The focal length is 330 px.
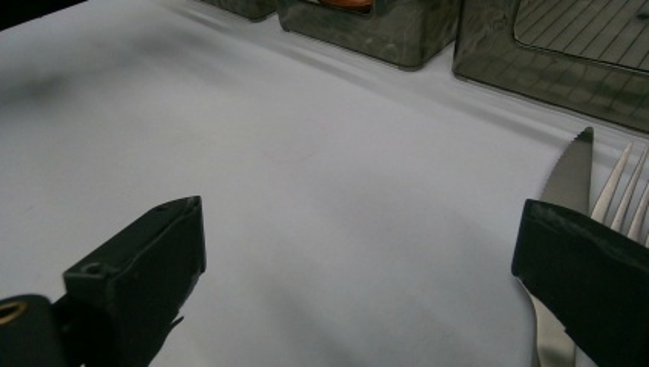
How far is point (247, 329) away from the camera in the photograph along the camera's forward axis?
131mm

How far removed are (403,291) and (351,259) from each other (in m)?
0.025

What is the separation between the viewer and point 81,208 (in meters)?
0.191

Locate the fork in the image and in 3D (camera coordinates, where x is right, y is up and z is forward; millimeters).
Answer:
[625, 196], at (131, -6, 144)

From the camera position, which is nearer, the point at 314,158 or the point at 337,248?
the point at 337,248

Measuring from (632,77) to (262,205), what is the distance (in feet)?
0.612

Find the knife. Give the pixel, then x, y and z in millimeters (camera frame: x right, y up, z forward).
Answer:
(567, 184), at (109, 0, 148)

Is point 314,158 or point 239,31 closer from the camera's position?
point 314,158

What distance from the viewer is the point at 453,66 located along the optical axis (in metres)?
0.217

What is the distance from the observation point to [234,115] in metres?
0.227

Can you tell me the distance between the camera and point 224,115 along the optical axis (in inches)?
9.03

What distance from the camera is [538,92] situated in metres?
0.188

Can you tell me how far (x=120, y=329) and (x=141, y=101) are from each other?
248 millimetres

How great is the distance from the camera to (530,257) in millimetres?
78

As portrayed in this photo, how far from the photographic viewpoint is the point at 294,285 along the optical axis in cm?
14.0

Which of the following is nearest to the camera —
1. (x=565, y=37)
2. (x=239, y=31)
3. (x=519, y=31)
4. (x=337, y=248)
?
(x=337, y=248)

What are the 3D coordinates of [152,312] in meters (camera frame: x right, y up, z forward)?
(-0.033, -0.025, 0.064)

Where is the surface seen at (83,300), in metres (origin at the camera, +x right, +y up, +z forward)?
(-0.039, -0.019, 0.054)

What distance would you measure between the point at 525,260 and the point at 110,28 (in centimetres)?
46.3
